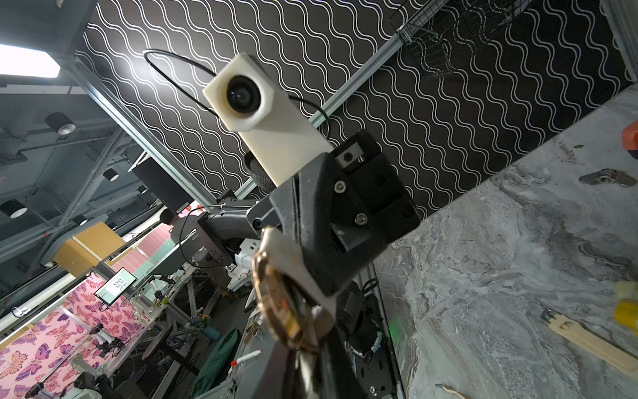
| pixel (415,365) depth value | 380 mm |
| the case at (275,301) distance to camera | 61 mm |
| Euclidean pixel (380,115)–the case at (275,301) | 615 mm |
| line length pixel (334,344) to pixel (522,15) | 760 mm |
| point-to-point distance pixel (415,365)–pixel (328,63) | 616 mm |
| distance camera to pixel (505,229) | 438 mm |
